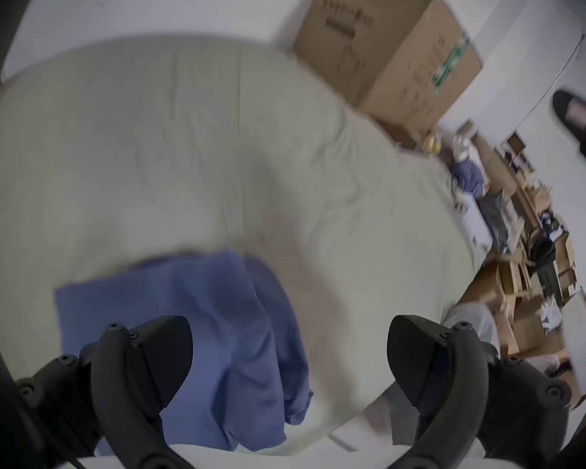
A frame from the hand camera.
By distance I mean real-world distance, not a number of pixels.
Straight-line distance, point (217, 214) to point (211, 65)? 459 mm
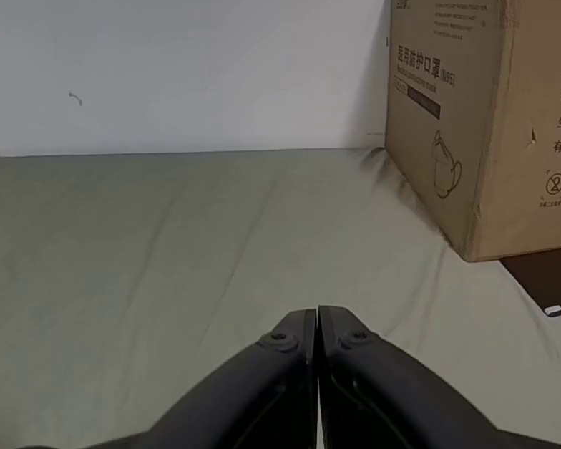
Straight-line distance, the sheet located at (84, 255) to point (91, 332)? 203 mm
